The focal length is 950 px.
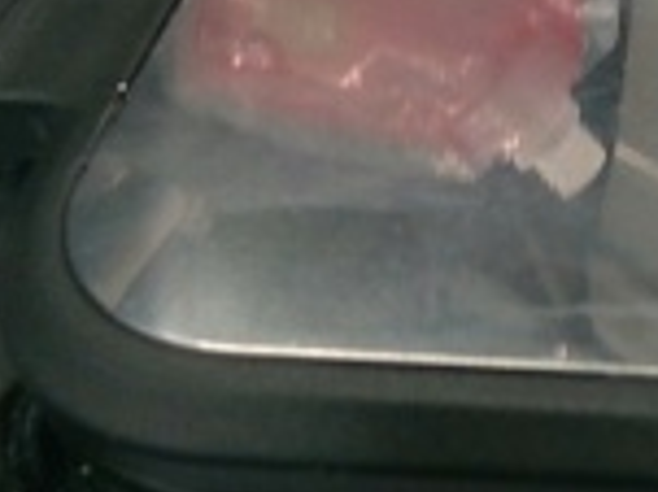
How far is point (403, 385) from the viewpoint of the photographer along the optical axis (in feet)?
0.187

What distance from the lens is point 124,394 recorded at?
0.061 m

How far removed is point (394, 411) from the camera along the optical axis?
57mm

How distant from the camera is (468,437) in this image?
5.6 cm

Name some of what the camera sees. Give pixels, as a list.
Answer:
- black latched lid [612, 128]

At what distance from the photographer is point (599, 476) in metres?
0.055
